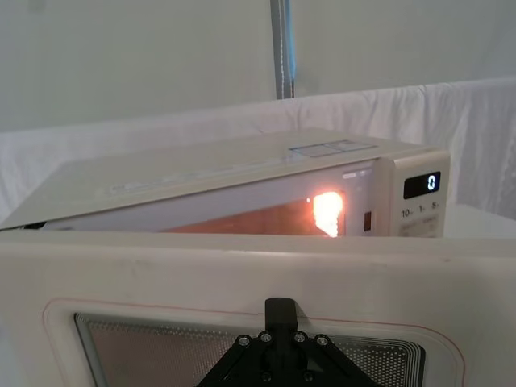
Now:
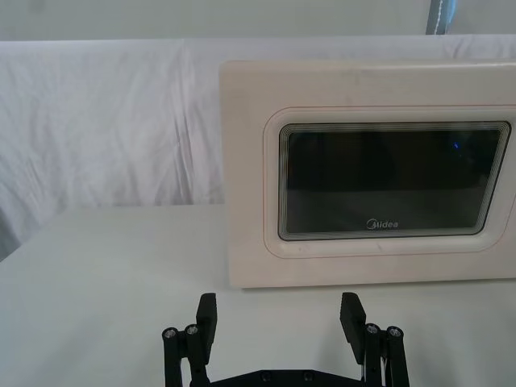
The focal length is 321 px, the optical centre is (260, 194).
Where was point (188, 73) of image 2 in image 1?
[10, 173]
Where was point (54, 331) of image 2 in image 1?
out of view
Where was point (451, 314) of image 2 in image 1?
out of view
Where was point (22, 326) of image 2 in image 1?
out of view
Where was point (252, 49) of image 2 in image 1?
[89, 136]
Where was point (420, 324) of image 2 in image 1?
out of view
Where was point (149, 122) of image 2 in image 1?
out of view
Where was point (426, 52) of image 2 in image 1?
[272, 117]
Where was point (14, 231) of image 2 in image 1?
out of view
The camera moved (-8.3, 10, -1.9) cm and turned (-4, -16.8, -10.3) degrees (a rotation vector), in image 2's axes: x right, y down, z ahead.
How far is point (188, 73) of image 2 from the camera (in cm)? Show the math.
In image 1: (10, 173)
Lens distortion: small
Without the rotation = (10, 173) rotated by (4, 16.8, 10.3) degrees = (142, 125)
Parallax in y = 125 - 73 = 52 px
Pixels from centre = 125 - 194 = -69 px
Depth = (focal length * move down - pixels from centre * move ahead) / parallax = (321 * 10 - (-69) * (-1.9)) / 52 = (3210 - 131.1) / 52 = 3078.9 / 52 = 59.2 cm
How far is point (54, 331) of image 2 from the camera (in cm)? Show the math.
In image 1: out of view, so can't triangulate
Depth ~ 33.6 cm
